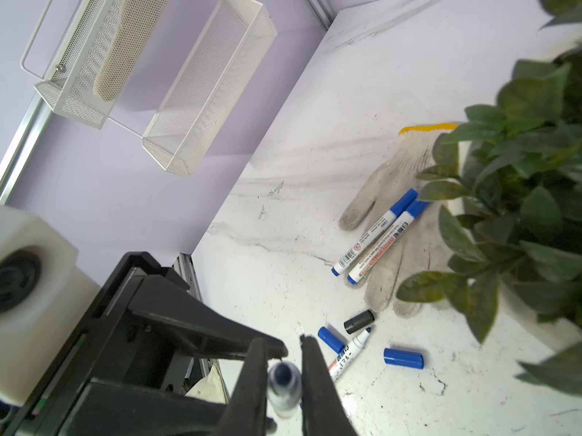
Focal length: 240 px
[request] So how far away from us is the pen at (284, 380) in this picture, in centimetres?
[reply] Estimated at 7.8cm.
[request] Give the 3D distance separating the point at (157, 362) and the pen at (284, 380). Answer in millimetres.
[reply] The distance is about 103mm.
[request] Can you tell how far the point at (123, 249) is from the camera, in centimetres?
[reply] About 62.9cm.
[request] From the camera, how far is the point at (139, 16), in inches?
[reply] About 13.7in.
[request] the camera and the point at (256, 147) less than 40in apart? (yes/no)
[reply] yes
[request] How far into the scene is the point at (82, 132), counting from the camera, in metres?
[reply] 0.480m.
